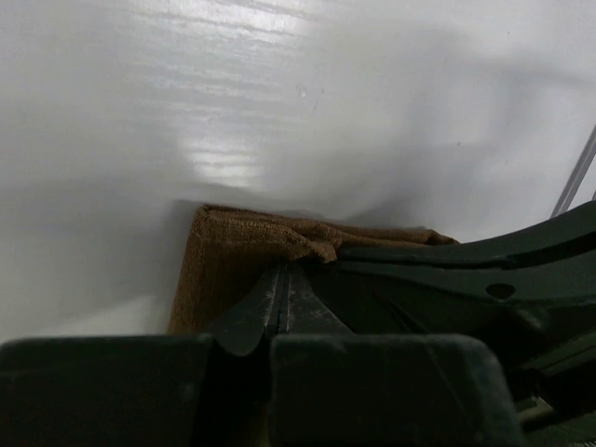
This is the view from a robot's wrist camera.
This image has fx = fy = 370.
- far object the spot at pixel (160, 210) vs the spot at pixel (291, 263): spot at pixel (291, 263)
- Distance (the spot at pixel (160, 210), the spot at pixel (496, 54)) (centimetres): 17.2
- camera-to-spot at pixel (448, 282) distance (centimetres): 13.0
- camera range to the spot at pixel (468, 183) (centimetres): 22.1
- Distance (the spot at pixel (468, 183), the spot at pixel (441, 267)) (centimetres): 10.3
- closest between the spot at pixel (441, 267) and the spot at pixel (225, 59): spot at pixel (225, 59)
